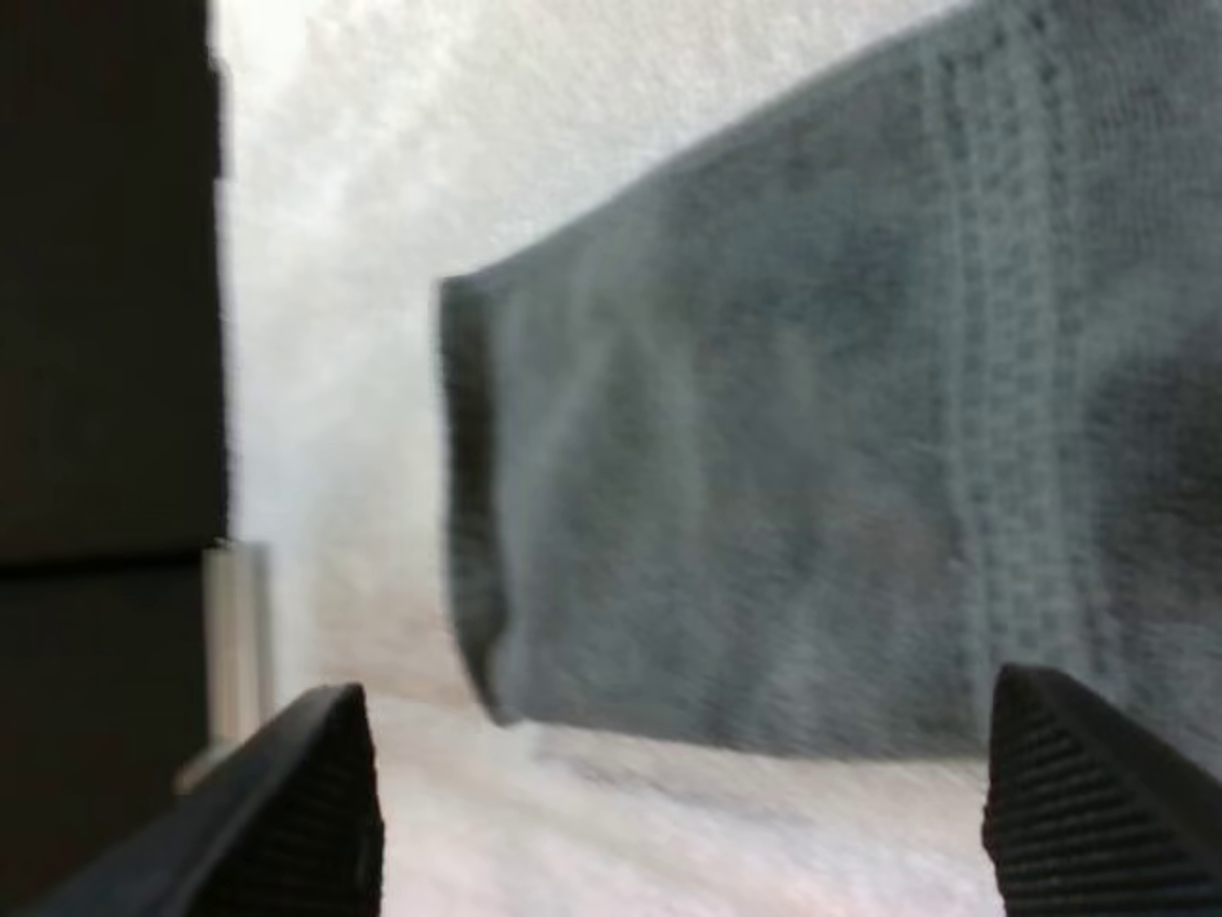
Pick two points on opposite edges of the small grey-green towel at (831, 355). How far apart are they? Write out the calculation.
Real span ≈ 14.6 cm
Edge pixels: (831, 79), (831, 755)
Span in pixels = 755 − 79 = 676 px
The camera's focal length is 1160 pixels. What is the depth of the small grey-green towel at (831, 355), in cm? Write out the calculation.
Depth = focal length × real span / span in pixels = 1160 × 14.6 / 676 = 25.1 cm
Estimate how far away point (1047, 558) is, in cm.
20.5
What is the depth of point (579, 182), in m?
0.34
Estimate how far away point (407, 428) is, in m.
0.45
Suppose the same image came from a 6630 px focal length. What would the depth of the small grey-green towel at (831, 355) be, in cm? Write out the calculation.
Depth = focal length × real span / span in pixels = 6630 × 14.6 / 676 = 143.2 cm
